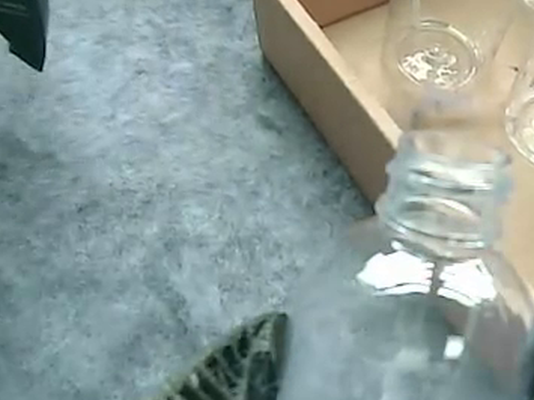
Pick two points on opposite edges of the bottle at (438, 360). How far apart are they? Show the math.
Physical span: about 4.0 cm
Endpoints: (291, 332), (529, 378)
Span in the image = sqrt((529 - 291)^2 + (378 - 332)^2) = 242 px
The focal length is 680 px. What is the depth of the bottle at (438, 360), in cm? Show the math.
Distance from the camera = focal length * physical span / span in the image = 680 * 4.0 / 242 = 11.2 cm
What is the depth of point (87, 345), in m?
0.19
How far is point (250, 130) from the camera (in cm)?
22.9
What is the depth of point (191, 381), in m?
0.10
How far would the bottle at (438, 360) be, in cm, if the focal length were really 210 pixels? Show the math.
Distance from the camera = focal length * physical span / span in the image = 210 * 4.0 / 242 = 3.5 cm
